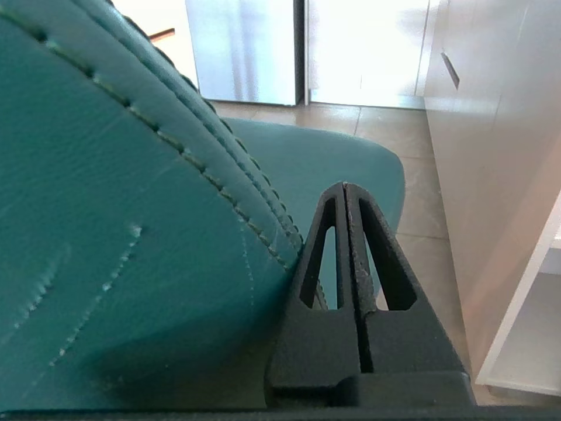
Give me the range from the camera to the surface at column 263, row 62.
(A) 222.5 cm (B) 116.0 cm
A
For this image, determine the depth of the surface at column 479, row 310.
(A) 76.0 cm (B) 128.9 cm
A
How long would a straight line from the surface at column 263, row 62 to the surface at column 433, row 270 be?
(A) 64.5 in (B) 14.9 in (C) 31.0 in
A
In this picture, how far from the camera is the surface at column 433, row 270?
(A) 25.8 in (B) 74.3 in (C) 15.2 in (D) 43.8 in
D
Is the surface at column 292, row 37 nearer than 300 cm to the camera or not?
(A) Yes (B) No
A
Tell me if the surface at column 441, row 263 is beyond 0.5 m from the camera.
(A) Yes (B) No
A
